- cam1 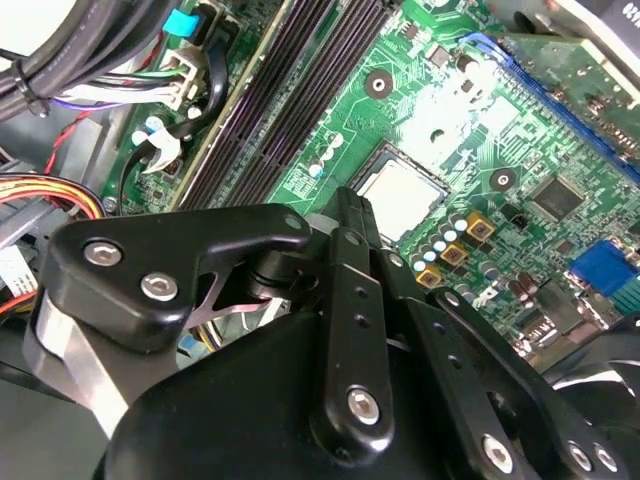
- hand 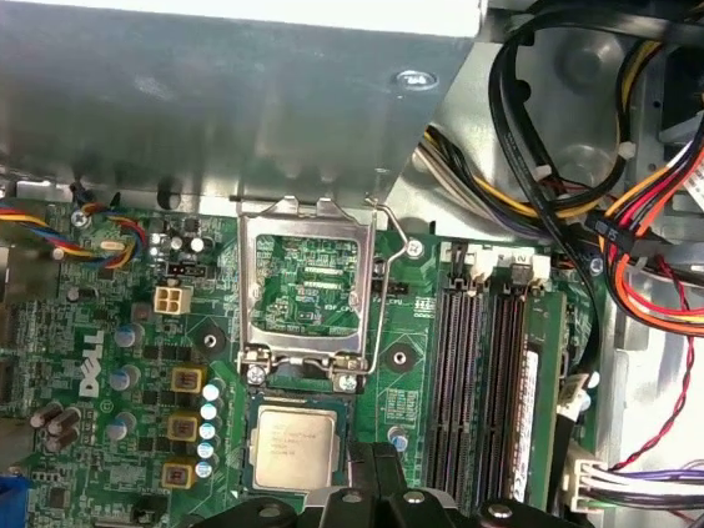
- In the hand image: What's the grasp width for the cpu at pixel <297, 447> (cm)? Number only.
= 3.4
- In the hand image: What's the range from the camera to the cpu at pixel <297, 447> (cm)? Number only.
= 19.0
